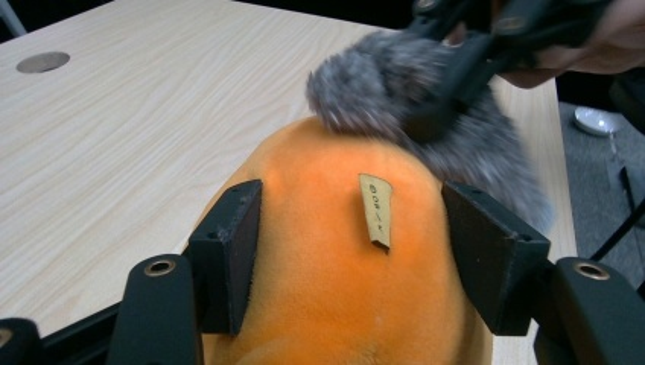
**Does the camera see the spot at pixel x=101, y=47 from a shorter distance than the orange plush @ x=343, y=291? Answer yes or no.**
No

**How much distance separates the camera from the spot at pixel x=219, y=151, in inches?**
10.3 in

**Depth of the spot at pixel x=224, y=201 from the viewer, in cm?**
8.2 cm

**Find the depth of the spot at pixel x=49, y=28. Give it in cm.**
41.6 cm

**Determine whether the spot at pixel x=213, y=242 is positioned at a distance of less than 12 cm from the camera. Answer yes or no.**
Yes

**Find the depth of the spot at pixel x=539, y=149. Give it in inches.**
10.7 in

